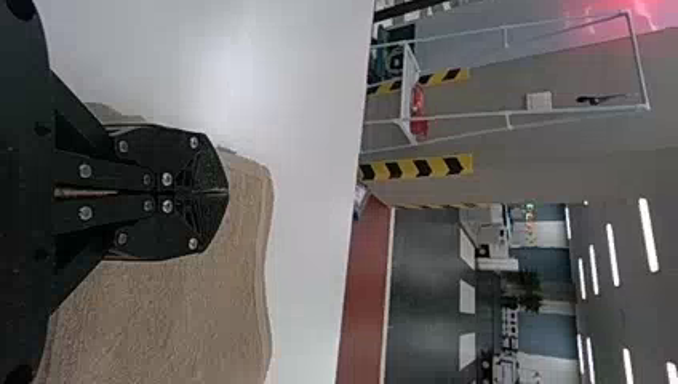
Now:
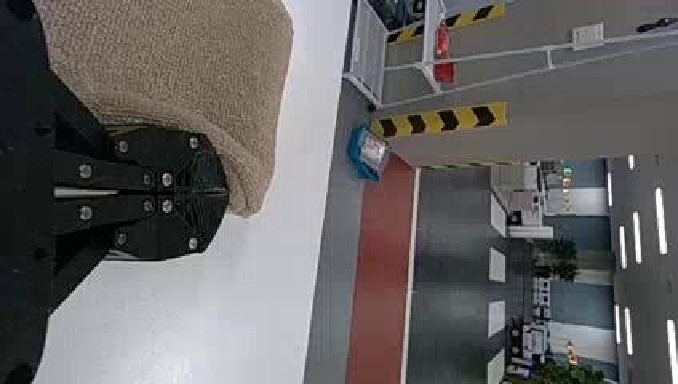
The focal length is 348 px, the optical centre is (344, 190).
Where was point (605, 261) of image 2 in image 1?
[566, 292]
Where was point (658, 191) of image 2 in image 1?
[608, 226]
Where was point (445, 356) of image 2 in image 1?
out of view
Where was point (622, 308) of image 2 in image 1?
[584, 338]
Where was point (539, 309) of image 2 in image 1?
[507, 340]
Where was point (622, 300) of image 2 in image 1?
[584, 330]
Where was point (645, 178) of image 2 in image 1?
[597, 214]
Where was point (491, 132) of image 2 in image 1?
[460, 179]
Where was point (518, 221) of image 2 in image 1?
[486, 254]
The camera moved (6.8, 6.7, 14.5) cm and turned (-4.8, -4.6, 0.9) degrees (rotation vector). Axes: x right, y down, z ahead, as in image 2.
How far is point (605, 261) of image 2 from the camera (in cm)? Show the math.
In image 1: (566, 292)
Lens distortion: small
Corrected for the turn = (566, 292) rotated by (4.8, 4.6, -0.9) degrees = (604, 262)
Disparity in x = 604 - 605 = -1 px, too small to triangulate
Estimated depth ≈ 1103.1 cm
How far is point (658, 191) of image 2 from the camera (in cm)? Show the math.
In image 1: (608, 226)
Lens distortion: small
Corrected for the turn = (608, 226) rotated by (4.8, 4.6, -0.9) degrees = (654, 194)
Disparity in x = 654 - 658 = -4 px, too small to triangulate
Estimated depth ≈ 649.8 cm
